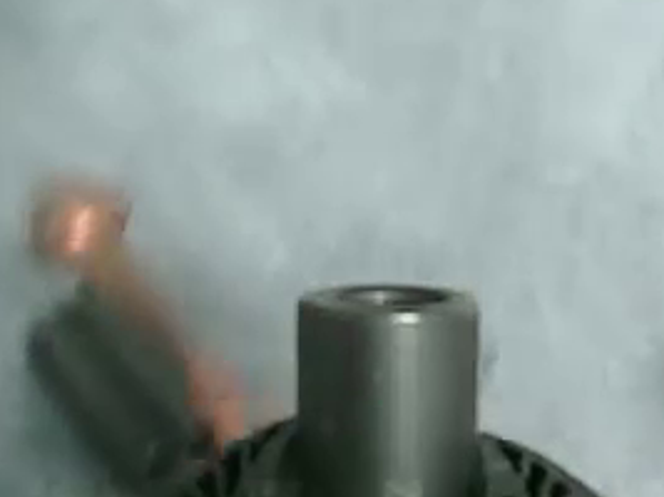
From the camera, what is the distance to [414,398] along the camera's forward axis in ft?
0.358

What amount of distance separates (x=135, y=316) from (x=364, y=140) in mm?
86

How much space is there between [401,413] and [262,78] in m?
0.184

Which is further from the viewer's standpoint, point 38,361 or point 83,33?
point 83,33

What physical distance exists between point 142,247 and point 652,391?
0.117 m

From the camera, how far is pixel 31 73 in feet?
0.861

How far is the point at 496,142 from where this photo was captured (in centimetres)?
28.9

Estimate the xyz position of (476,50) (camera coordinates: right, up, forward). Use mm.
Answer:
(40, 55, 311)

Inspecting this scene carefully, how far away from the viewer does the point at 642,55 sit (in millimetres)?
331

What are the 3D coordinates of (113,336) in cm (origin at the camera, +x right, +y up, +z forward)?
(-3.9, -1.6, 20.7)

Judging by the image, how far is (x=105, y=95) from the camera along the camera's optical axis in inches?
10.38

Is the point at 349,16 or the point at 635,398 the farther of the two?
the point at 349,16

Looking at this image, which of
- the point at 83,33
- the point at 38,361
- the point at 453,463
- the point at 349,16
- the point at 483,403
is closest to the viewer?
the point at 453,463

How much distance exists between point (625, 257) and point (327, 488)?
7.03 inches

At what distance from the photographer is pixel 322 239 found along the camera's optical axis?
25.3cm

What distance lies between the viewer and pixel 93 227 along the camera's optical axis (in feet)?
0.737

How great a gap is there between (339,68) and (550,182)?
6.2cm

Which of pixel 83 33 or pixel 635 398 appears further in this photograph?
pixel 83 33

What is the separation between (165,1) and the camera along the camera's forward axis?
0.290m

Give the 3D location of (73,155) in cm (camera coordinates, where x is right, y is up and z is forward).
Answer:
(-5.5, 2.0, 25.0)

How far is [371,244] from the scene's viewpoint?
0.839ft

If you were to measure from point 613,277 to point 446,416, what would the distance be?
0.551 feet

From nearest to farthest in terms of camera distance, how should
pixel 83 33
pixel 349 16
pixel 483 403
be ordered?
pixel 483 403, pixel 83 33, pixel 349 16
